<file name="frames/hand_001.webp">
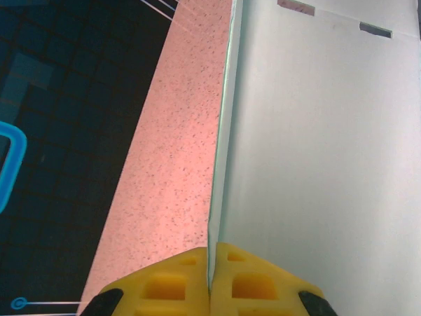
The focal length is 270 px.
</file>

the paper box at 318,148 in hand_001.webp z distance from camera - 5.2 inches
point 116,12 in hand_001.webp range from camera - 16.8 inches
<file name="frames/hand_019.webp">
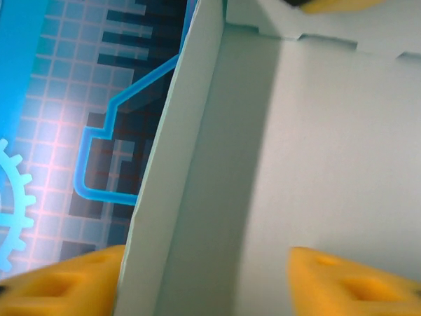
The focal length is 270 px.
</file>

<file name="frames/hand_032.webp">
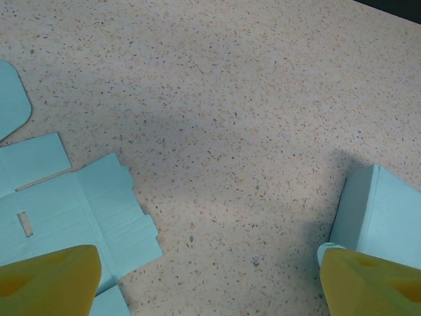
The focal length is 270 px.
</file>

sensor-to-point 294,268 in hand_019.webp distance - 3.4 inches
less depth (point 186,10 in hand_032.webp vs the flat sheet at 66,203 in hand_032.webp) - The flat sheet at 66,203 in hand_032.webp
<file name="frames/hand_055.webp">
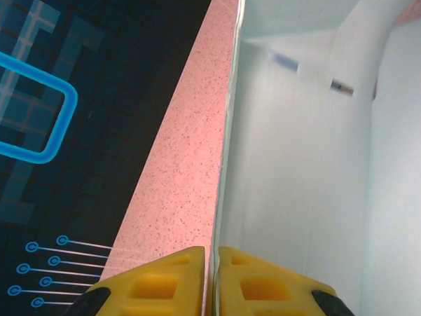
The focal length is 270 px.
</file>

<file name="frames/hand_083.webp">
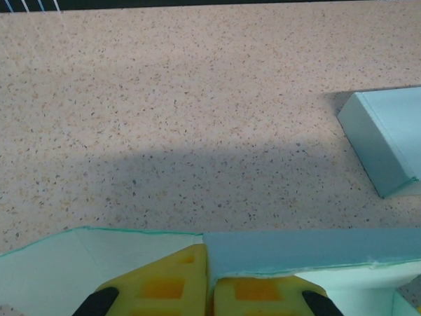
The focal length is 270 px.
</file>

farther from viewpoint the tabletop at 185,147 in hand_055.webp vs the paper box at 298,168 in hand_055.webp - The tabletop
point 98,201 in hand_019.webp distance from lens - 17.4 inches
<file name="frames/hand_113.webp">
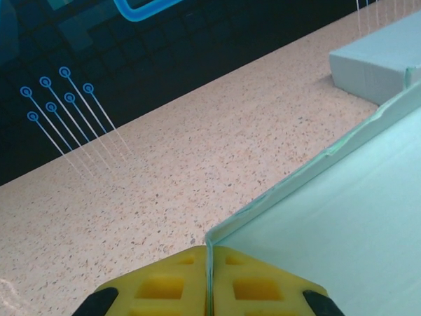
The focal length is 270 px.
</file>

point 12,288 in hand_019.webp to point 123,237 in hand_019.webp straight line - 15.7 inches
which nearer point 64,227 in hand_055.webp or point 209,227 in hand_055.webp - Point 209,227 in hand_055.webp
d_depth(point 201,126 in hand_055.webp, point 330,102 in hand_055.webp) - 9.0 inches
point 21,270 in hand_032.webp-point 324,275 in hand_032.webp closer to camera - Point 21,270 in hand_032.webp
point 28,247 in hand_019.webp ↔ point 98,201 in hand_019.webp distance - 5.0 inches
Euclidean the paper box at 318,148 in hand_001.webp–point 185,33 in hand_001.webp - 13.9 inches
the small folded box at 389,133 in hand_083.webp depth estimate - 10.0 inches
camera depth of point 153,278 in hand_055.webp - 2.7 inches
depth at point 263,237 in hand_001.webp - 4.6 inches
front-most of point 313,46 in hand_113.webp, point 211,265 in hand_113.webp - Point 211,265 in hand_113.webp
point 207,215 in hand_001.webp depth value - 10.0 inches
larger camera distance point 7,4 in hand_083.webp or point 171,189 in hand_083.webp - Point 7,4 in hand_083.webp
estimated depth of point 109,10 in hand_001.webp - 16.5 inches
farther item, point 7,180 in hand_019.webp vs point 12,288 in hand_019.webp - Point 7,180 in hand_019.webp
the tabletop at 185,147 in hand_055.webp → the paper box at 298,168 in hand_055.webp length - 10.6 inches
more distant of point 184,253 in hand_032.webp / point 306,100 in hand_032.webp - Point 306,100 in hand_032.webp
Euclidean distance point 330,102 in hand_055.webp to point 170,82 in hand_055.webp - 15.0 inches
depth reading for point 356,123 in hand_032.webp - 13.9 inches
